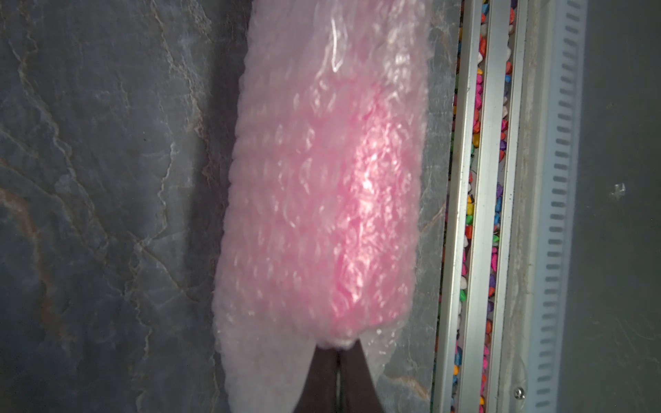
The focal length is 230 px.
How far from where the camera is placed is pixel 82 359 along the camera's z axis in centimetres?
12.8

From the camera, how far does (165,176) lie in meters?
0.14

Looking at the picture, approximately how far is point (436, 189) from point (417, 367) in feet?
0.43

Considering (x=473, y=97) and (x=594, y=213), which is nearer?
(x=473, y=97)

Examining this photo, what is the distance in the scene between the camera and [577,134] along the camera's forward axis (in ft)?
0.72

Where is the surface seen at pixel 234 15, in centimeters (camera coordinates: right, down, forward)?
(-6.1, -10.9, 14.3)

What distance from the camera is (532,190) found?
208 mm

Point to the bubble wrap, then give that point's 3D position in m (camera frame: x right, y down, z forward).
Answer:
[322,107], at (-0.004, -0.029, 0.075)

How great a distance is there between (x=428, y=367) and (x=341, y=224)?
0.18m

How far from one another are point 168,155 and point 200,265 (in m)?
0.06

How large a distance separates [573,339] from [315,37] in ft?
1.08

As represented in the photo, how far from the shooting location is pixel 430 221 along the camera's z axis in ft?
0.60

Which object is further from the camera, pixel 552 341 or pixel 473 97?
pixel 552 341

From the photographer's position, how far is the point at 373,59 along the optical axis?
0.251 feet

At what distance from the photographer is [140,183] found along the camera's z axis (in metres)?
0.13

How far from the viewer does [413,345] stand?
7.12 inches

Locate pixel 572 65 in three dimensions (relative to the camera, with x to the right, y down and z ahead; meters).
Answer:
(0.224, -0.121, 0.216)

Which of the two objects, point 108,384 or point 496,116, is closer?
point 108,384
